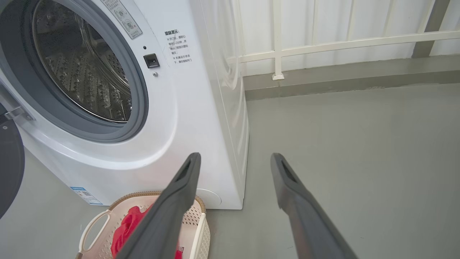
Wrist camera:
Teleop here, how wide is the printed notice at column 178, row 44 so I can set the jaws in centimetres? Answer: 3 cm
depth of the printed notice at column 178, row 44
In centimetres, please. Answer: 27 cm
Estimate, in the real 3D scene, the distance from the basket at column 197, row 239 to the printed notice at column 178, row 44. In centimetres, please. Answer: 36 cm
